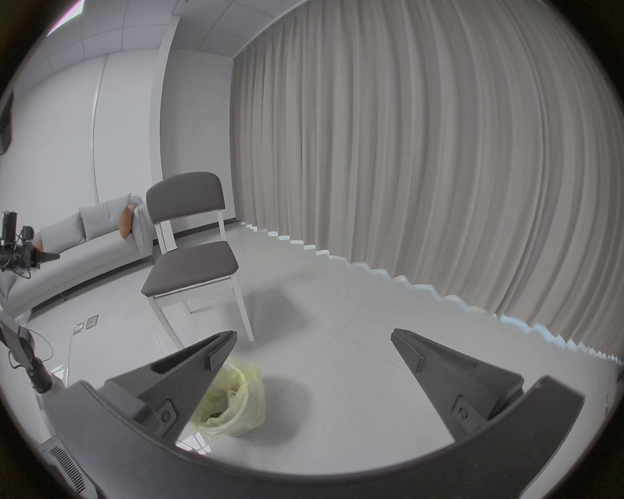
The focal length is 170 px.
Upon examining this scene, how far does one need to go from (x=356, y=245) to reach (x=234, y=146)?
2.399 meters

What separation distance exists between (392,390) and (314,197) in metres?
1.566

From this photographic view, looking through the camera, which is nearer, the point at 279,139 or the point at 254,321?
the point at 254,321

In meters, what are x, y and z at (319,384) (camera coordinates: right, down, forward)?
(0.033, 0.552, 0.577)

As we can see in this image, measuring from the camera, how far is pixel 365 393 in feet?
1.741

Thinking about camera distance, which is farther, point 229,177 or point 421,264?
point 229,177

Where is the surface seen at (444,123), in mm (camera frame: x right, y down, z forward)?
(782, -746, 680)

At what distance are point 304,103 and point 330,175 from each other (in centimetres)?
74.9

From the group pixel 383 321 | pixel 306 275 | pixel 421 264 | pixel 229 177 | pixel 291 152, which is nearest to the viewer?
pixel 383 321

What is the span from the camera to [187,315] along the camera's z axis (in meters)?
0.874

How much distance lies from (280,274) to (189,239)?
68.28 inches

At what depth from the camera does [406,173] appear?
0.959 m

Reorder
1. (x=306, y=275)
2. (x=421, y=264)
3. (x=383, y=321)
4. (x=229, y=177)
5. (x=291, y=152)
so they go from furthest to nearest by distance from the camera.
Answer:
(x=229, y=177)
(x=291, y=152)
(x=306, y=275)
(x=421, y=264)
(x=383, y=321)

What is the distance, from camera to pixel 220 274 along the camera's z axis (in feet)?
1.808

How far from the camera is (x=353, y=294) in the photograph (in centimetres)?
111.5

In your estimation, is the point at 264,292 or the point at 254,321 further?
the point at 264,292

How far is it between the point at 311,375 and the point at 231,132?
124.62 inches

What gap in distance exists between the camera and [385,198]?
111.2 cm

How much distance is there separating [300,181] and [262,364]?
1.596 m

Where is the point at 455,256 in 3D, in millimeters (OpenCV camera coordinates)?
(937, 41, 893)

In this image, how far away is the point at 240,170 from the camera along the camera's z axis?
226.5 cm

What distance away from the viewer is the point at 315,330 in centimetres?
84.2

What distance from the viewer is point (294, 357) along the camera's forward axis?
0.696 metres
